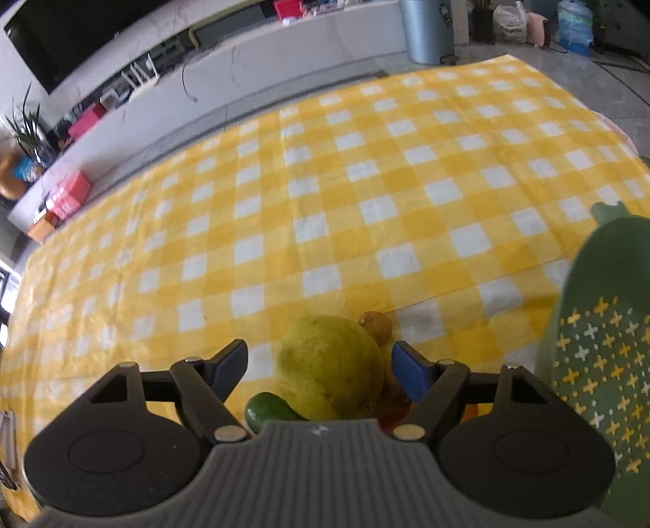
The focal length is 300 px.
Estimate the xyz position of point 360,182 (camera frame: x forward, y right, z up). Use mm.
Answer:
(285, 39, 87)

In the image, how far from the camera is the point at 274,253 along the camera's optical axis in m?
0.270

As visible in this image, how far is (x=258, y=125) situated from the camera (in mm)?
397

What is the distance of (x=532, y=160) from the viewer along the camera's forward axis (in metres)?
0.245

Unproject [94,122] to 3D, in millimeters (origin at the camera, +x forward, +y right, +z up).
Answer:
(1346, -1417, 943)

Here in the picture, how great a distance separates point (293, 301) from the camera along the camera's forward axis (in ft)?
0.788

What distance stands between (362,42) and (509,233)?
4.900 feet

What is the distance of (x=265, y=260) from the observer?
0.879 feet

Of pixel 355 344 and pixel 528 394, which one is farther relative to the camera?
pixel 355 344

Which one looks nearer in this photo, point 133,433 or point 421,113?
point 133,433

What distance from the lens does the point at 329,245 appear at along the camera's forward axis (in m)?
0.257

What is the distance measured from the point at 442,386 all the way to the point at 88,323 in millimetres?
401

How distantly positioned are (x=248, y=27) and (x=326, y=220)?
1728 millimetres

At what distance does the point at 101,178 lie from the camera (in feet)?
5.035

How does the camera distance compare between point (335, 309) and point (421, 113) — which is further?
point (421, 113)

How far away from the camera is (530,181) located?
23.4 cm

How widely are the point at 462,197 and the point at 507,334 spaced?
0.128 meters

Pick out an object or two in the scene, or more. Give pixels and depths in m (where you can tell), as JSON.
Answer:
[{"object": "yellow-green fruit", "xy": [331, 365], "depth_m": 0.144}, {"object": "green colander", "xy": [601, 345]}]
